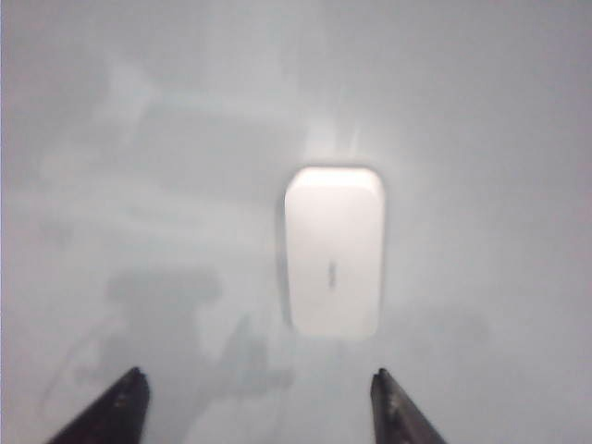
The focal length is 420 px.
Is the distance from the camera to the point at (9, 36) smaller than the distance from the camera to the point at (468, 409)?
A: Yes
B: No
A
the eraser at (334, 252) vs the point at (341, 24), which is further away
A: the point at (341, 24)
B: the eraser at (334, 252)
B
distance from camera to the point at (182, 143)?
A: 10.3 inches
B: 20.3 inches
A
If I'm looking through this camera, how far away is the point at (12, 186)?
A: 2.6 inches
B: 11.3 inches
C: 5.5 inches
B
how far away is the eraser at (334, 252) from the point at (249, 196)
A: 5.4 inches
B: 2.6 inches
B
